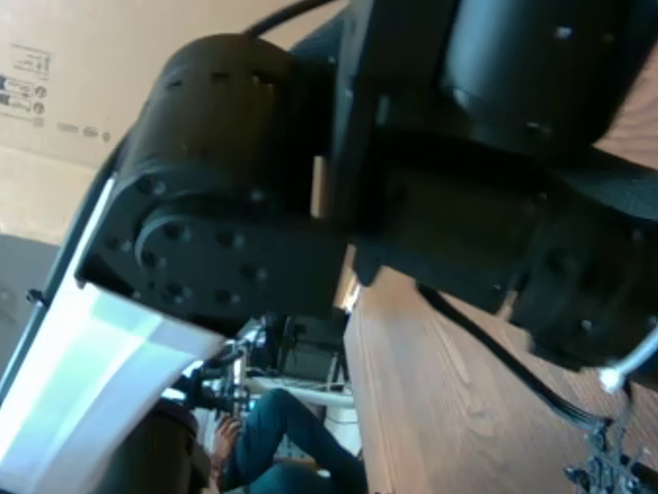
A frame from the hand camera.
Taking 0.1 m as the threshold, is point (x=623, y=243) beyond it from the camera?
yes

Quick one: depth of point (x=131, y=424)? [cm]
about 25.3 cm

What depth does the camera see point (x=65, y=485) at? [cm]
about 28.8 cm

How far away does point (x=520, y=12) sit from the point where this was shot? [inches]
about 5.2 in

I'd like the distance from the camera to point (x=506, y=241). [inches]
about 6.8 in

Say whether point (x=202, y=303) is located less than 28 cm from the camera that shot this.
yes

